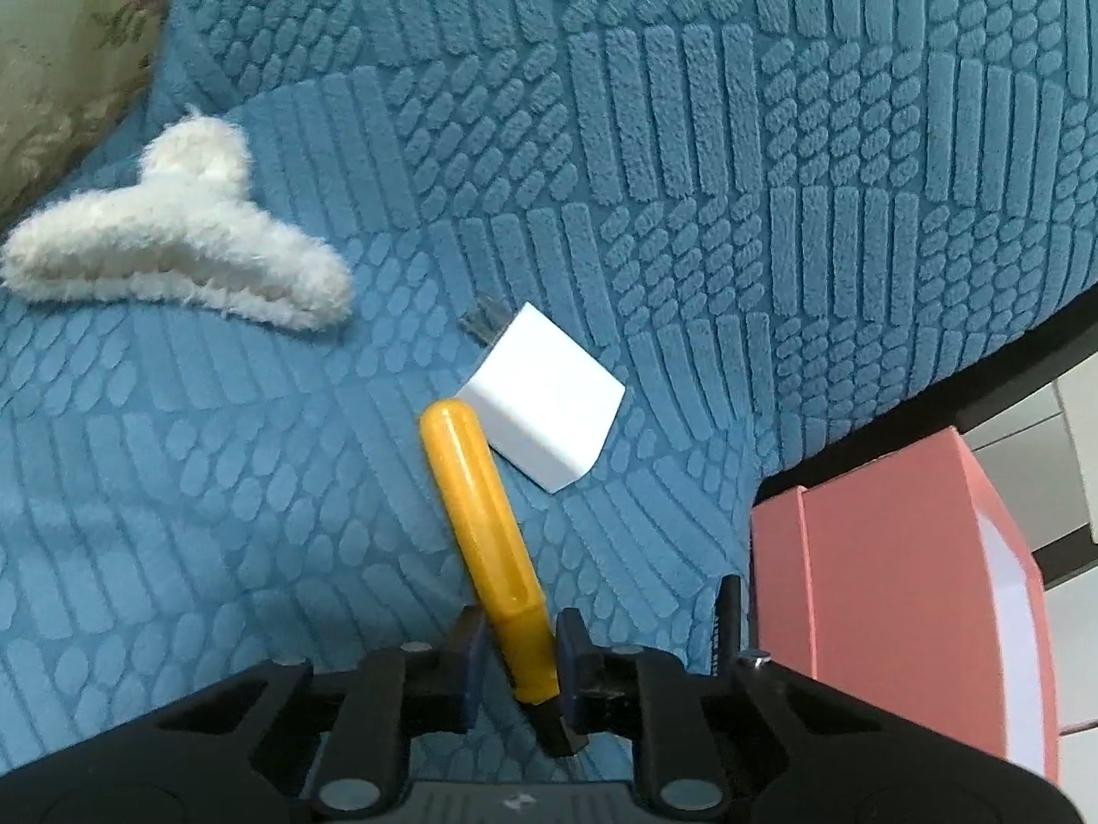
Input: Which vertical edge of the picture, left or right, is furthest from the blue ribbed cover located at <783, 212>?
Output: left
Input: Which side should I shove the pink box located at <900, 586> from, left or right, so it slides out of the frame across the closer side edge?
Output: left
